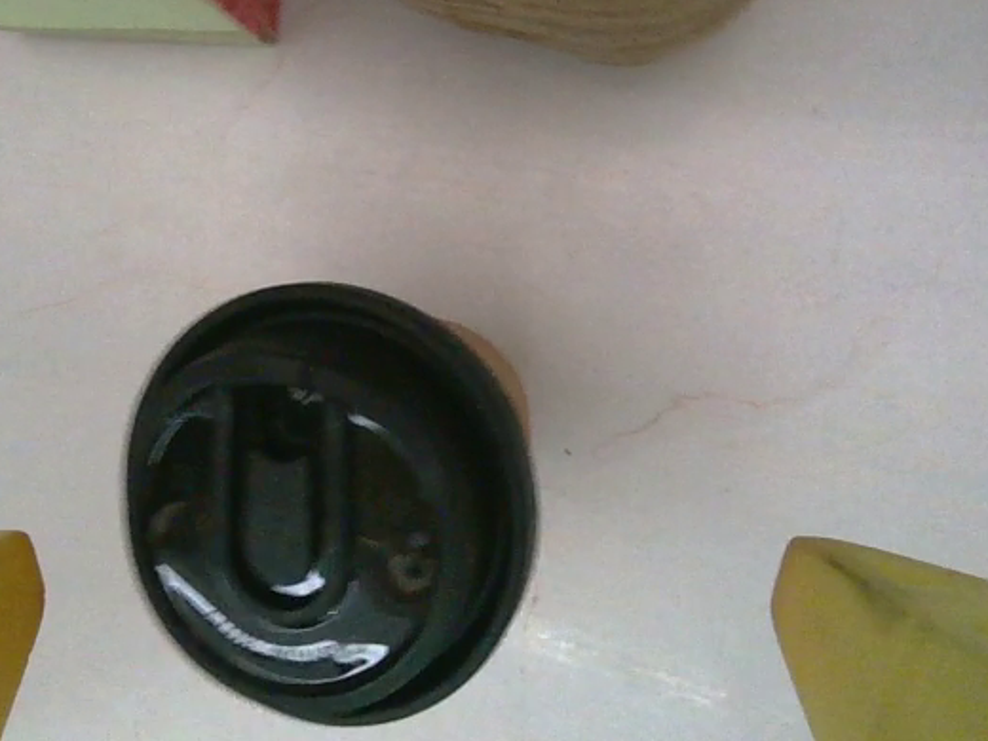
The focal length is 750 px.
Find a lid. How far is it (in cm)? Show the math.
Position in the image: (329, 502)
Endpoints: (331, 284), (331, 724)
Apparent size = 724 - 284 = 440 px
True size ~ 8.5 cm
Distance from the camera = focal length * true size / apparent size = 750 * 8.5 / 440 = 14.5 cm
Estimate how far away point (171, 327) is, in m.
0.265
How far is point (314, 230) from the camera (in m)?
0.246
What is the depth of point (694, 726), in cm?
21.6
